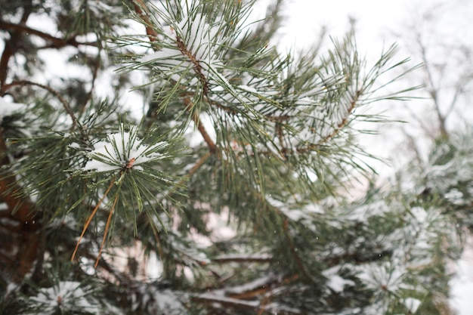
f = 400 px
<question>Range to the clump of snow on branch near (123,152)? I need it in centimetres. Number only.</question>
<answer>31.5</answer>
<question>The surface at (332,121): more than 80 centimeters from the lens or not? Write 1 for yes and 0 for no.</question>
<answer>0</answer>
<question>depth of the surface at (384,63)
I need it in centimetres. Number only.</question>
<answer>43.2</answer>
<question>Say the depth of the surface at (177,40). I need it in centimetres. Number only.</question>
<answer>32.6</answer>
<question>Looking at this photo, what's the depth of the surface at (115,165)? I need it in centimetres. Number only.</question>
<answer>31.5</answer>
